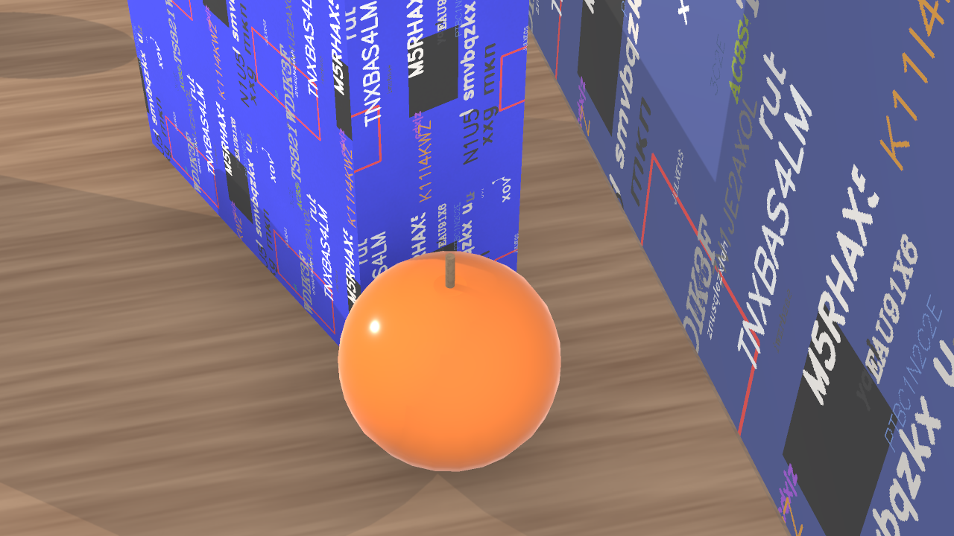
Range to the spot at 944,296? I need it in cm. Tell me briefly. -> Approximately 37 cm.
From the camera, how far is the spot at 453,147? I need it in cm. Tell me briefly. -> Looks like 38 cm.
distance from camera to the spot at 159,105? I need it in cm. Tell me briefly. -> Roughly 48 cm from the viewpoint.
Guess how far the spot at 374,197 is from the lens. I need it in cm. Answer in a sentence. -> The camera is 38 cm from the spot at 374,197.
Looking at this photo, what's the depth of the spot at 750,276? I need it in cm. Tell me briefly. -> 50 cm or so.
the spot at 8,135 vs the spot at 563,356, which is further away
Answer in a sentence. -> It would be the spot at 8,135.
